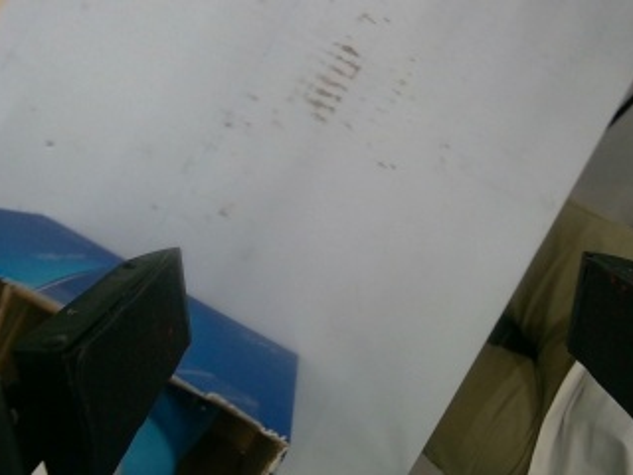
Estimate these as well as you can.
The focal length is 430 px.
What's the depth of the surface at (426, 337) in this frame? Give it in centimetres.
It's 37.1 cm away.

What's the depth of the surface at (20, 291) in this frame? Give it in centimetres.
It's 19.5 cm away.

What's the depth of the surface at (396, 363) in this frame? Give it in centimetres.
It's 37.0 cm away.

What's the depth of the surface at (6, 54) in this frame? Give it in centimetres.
It's 36.2 cm away.

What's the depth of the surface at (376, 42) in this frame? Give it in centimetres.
It's 37.5 cm away.

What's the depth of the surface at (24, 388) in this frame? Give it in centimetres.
It's 6.2 cm away.

